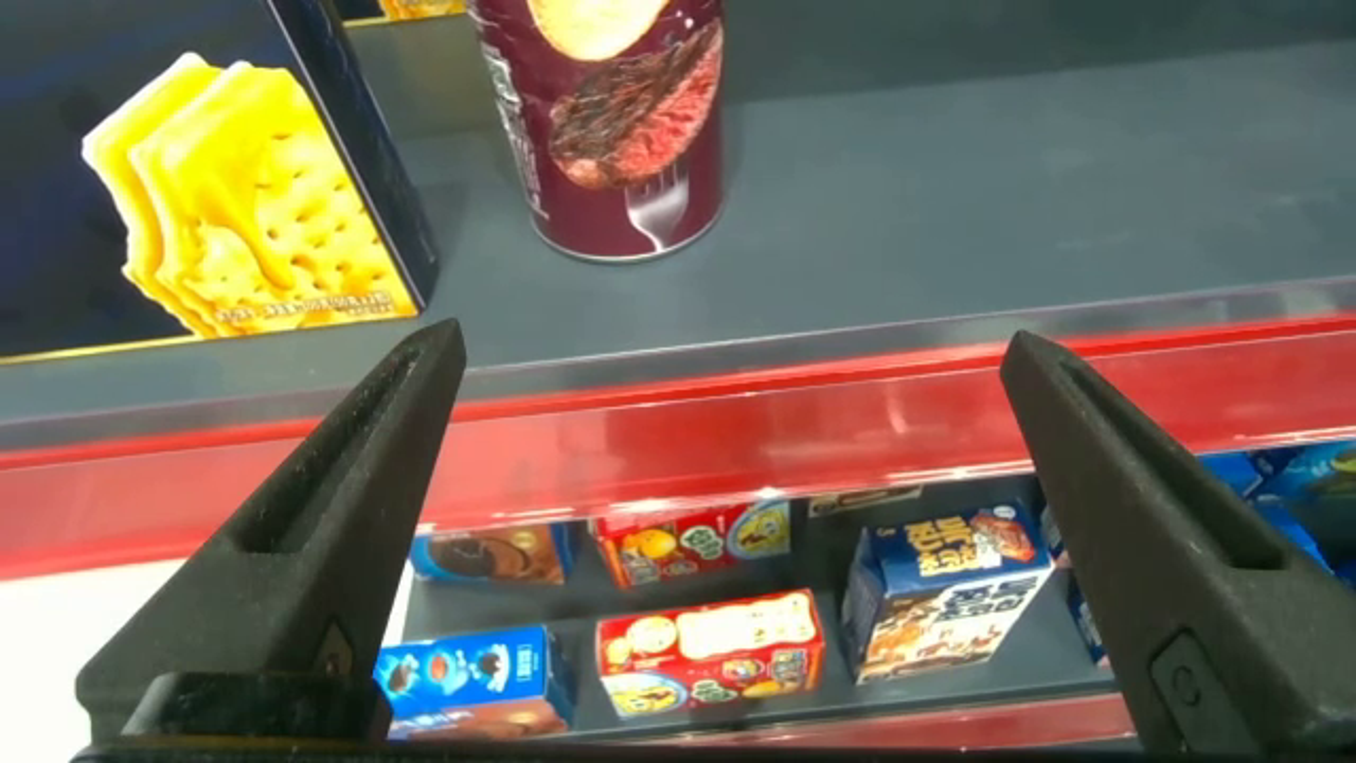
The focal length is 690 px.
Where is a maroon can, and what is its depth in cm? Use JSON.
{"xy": [604, 64], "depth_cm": 17.0}
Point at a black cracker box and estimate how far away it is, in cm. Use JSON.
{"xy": [215, 219], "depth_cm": 17.3}
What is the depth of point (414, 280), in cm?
19.8
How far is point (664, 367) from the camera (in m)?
0.191
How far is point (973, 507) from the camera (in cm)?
44.0
